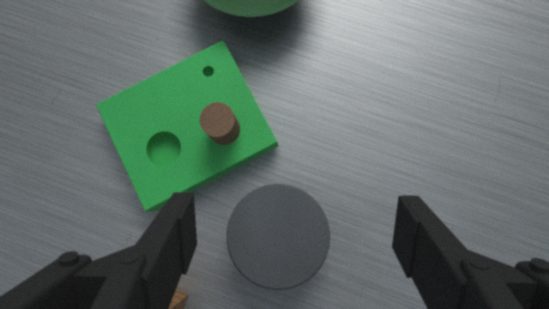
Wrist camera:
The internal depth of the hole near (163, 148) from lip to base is 0.3 inches.
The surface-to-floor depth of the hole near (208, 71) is 0.2 inches.
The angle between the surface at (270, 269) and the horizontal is 0 deg.
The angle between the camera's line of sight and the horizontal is 81 deg.
